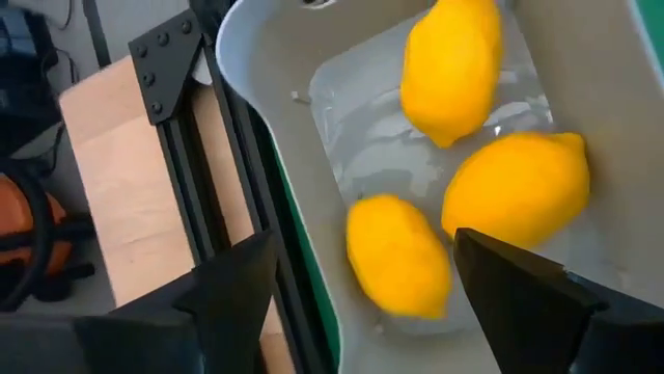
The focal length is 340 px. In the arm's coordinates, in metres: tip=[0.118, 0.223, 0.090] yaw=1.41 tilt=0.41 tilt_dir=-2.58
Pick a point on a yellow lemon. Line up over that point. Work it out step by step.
Yellow lemon: pixel (397, 255)
Spot straight below the gripper: (388, 224)
Error right in the picture ≈ 0.005 m
Error up in the picture ≈ -0.013 m
Picture right, in the arm's axes = (cos(yaw), sin(yaw)) = (cos(1.41), sin(1.41)) = (0.160, 0.987)
Picture up, in the arm's axes = (-sin(yaw), cos(yaw)) = (-0.987, 0.160)
Move = error right × picture right + error up × picture up = 0.005 × (0.160, 0.987) + (-0.013) × (-0.987, 0.160) = (0.014, 0.003) m
Goal = tip + move = (0.118, 0.223) + (0.014, 0.003) = (0.132, 0.226) m
Distance to move = √(0.014² + 0.003²) = 0.014 m
Lined up before moving (within 0.02 m)? 0.014 < 0.02, so yes
